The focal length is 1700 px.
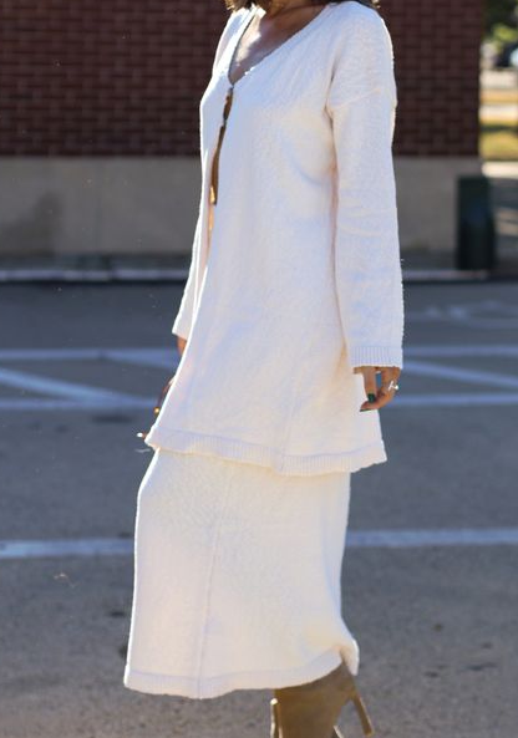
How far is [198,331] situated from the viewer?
131 inches

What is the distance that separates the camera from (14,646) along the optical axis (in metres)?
4.65

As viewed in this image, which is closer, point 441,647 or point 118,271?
point 441,647

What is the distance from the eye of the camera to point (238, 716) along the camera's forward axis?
4.23m

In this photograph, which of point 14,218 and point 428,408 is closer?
point 428,408

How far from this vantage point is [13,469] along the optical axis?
21.5 ft

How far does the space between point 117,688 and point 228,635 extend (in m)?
1.13

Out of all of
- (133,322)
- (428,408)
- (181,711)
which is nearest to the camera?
(181,711)

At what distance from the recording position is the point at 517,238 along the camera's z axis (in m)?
14.6

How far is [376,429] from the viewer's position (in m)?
3.37

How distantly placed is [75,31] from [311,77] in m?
9.53

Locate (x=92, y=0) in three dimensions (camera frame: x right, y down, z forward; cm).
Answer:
(-122, -269, 1232)

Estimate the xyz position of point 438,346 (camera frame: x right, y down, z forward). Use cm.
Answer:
(100, -13, 949)

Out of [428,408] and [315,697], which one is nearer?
[315,697]

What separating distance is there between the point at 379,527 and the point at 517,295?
5.85 m

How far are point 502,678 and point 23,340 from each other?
17.7ft

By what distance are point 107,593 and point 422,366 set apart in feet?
13.3

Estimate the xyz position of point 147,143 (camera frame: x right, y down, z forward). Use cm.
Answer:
(-83, -168, 1263)

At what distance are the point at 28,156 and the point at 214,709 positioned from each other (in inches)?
343

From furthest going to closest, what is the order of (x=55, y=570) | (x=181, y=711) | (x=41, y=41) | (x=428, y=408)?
(x=41, y=41)
(x=428, y=408)
(x=55, y=570)
(x=181, y=711)

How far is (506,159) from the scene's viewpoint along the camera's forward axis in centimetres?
2369

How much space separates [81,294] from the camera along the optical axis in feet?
36.7

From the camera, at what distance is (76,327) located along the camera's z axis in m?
9.87
